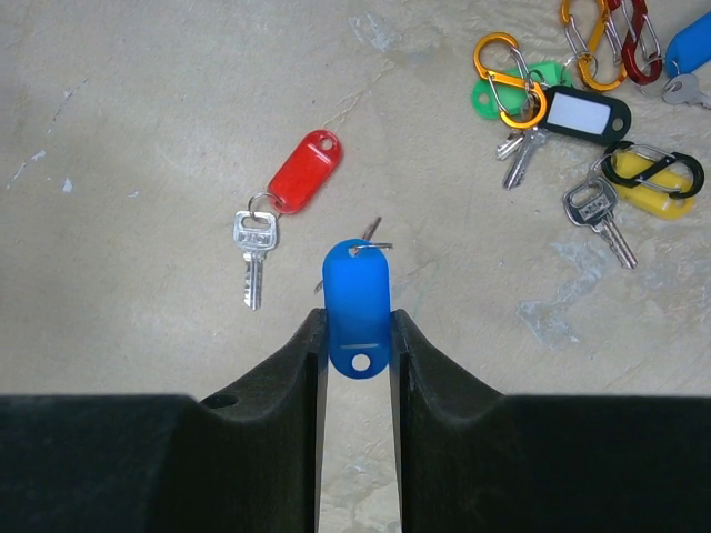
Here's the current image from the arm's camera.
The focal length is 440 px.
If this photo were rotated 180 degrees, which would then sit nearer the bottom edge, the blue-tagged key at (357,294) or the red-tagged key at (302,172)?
the red-tagged key

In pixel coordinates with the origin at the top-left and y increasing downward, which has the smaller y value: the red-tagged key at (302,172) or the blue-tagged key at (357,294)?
the red-tagged key

